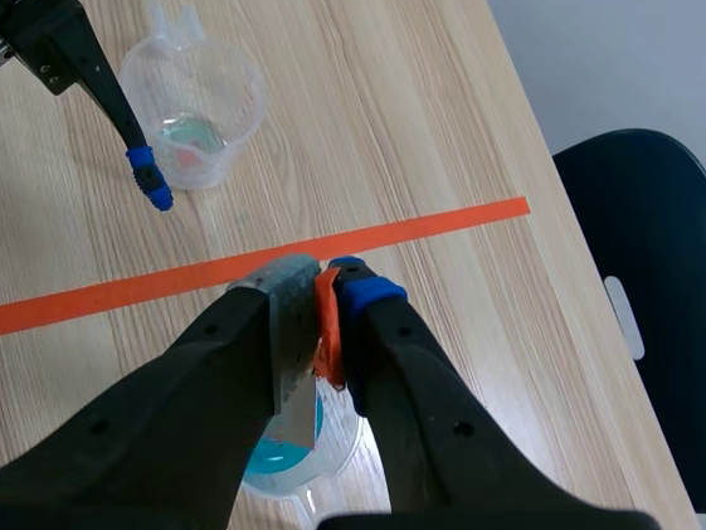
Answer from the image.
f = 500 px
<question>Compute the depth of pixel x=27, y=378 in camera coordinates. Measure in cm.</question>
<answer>33.3 centimeters, roughly.</answer>
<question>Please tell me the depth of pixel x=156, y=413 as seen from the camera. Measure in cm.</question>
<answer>About 6.7 centimeters from the camera.</answer>
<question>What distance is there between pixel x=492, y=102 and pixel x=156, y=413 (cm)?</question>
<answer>56.2 centimeters</answer>
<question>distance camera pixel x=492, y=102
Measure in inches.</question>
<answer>Estimated at 21.9 inches.</answer>
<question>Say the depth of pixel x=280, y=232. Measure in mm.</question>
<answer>I'd estimate 424 millimeters.</answer>
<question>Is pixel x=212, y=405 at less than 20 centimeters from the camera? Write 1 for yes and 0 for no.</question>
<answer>1</answer>
